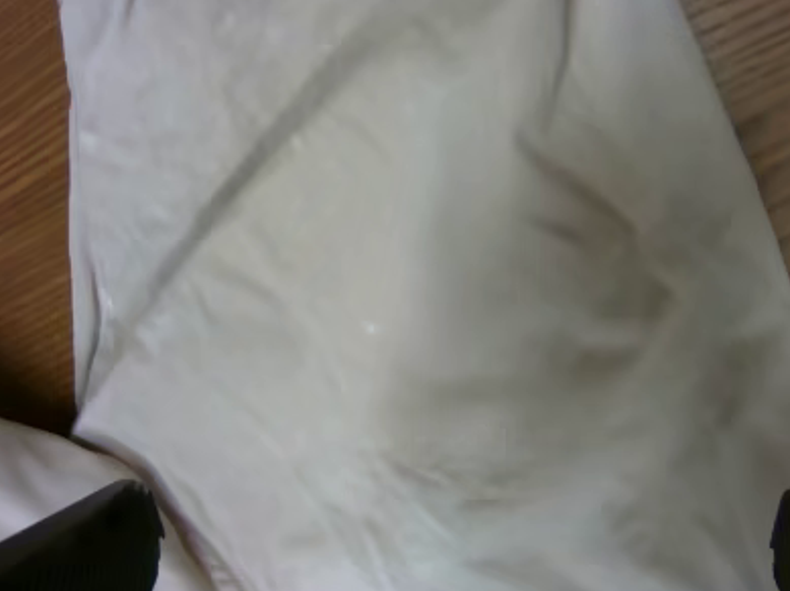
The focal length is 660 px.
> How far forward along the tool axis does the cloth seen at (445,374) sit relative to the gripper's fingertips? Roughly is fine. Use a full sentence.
Measured along the approach axis, the fingertips are short of the cloth seen at (445,374) by 5 in.
